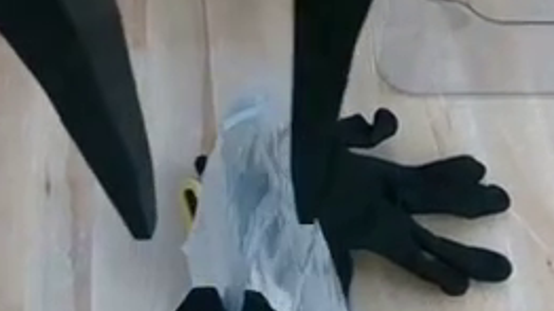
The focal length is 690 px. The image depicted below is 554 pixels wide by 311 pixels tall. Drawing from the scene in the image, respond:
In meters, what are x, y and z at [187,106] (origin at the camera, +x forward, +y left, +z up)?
(0.494, 0.066, 0.035)

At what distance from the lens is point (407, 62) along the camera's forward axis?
51.6 centimetres

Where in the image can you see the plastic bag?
[254,242]

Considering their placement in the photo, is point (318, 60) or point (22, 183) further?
point (22, 183)

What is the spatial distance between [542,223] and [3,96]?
0.381 meters

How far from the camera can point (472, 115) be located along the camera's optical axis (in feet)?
1.630

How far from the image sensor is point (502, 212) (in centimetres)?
46.2

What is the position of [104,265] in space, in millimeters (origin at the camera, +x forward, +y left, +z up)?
(431, 112, -72)

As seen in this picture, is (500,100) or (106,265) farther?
(500,100)

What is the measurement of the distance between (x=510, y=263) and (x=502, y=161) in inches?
3.01

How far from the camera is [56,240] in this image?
43.8 cm

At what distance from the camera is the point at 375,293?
43.1 cm

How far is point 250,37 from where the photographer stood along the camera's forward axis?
52.5 cm

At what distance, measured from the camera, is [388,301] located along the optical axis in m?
0.429

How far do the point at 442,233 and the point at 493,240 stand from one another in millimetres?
31

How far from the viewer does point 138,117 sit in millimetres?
161

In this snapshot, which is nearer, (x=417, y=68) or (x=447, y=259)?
(x=447, y=259)

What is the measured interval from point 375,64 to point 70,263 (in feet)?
0.845
